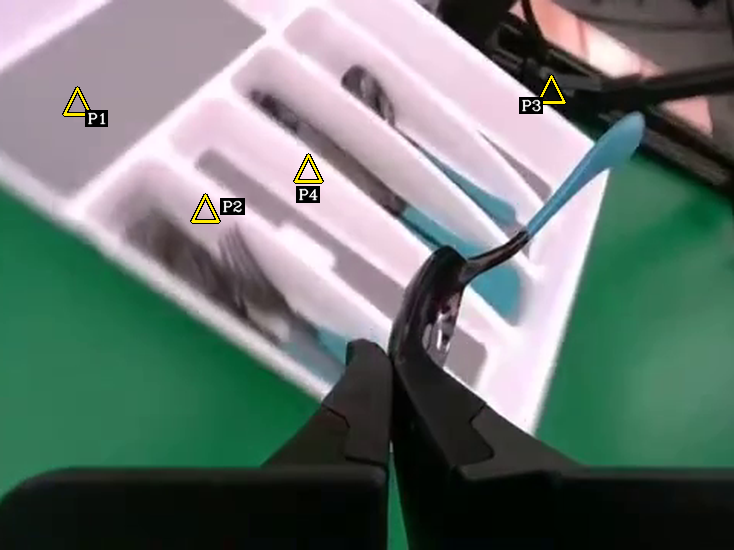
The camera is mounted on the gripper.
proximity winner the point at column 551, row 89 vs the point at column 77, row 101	The point at column 77, row 101.
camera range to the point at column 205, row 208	27.9 centimeters.
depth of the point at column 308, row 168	31.0 centimeters.
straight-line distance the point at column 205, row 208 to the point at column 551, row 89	36.7 centimeters.
